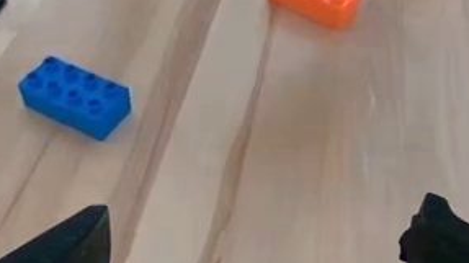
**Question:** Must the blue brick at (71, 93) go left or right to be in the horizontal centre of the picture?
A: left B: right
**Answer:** B

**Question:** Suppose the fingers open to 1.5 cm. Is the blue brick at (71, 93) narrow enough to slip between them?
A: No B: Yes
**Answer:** A

